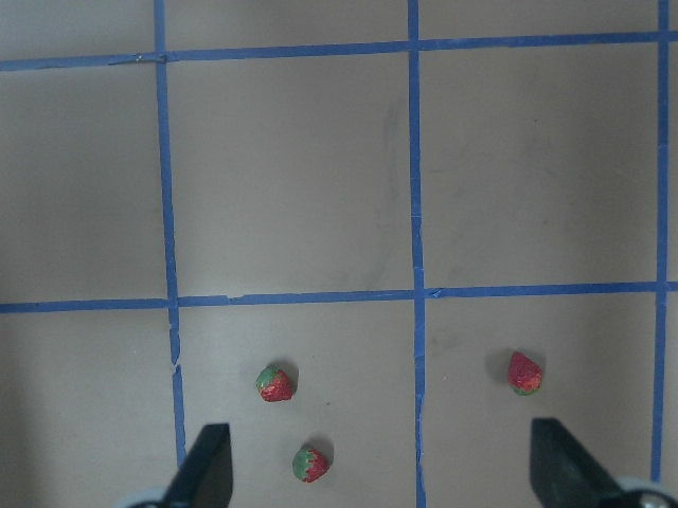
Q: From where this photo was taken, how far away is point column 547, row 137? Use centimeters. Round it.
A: 47 cm
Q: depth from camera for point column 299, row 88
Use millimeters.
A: 468 mm
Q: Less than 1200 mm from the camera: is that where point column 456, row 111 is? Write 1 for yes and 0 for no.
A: 1
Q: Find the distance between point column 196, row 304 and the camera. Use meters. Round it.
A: 0.49 m
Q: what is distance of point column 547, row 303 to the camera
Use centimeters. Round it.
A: 48 cm
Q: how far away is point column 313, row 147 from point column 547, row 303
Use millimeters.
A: 274 mm
